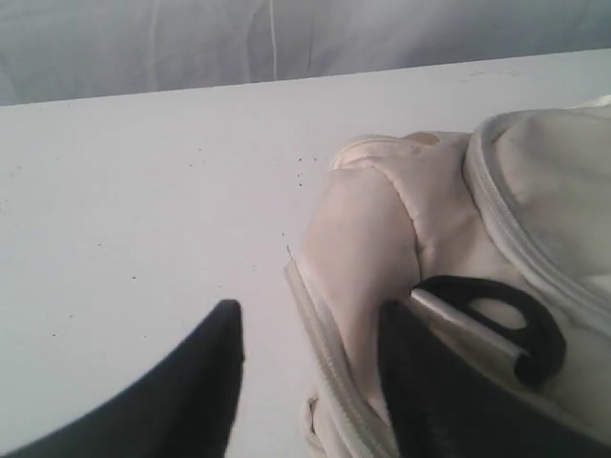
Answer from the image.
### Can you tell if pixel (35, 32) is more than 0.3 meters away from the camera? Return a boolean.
true

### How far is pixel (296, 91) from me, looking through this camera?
0.585 meters

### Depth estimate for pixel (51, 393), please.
0.306 meters

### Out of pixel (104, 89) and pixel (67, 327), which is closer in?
pixel (67, 327)

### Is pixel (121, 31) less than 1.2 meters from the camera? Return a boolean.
true

